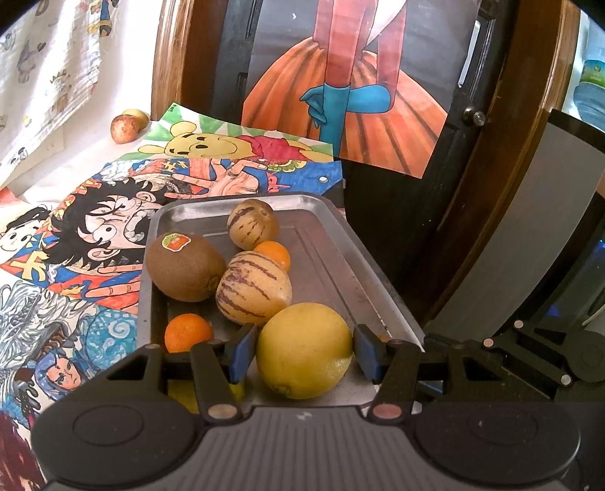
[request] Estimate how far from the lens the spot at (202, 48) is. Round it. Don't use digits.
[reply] forty-nine centimetres
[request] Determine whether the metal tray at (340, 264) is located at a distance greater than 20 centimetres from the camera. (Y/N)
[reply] Y
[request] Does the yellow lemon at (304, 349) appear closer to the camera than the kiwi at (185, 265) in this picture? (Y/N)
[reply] Y
